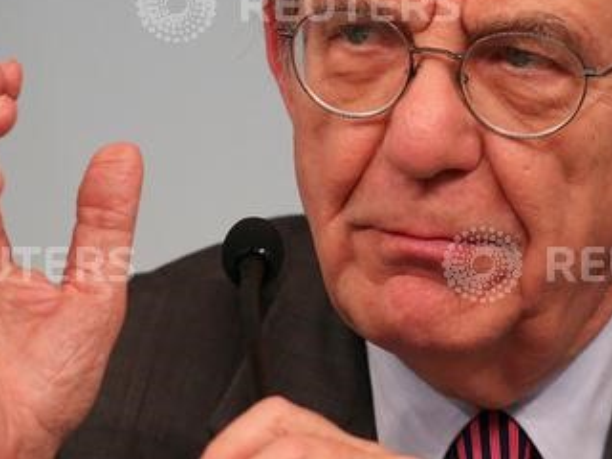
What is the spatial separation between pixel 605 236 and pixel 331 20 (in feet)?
1.52

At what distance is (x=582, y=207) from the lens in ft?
15.4

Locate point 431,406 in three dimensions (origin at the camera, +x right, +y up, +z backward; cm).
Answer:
(16, -22, -497)

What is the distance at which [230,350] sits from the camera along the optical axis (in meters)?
5.15

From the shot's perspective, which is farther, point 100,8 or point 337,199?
point 100,8

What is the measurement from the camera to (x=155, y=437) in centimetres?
504

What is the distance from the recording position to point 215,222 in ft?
18.4

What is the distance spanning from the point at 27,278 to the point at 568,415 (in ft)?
3.06

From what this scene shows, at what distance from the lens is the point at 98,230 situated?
4178mm

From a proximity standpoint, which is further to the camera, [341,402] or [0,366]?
[341,402]

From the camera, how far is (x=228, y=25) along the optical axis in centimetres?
551

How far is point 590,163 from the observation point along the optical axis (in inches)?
184

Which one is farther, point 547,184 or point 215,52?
point 215,52

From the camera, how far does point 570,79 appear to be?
15.1 ft

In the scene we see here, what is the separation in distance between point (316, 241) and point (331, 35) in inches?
9.6

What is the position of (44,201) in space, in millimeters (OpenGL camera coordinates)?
(-355, 38, -5460)

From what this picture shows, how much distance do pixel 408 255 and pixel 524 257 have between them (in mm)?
183

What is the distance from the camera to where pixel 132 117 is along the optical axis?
5.49 m

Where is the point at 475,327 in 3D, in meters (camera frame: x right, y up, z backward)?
(0.19, -0.11, -4.54)

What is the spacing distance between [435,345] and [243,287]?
26cm

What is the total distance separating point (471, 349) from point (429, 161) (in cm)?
28
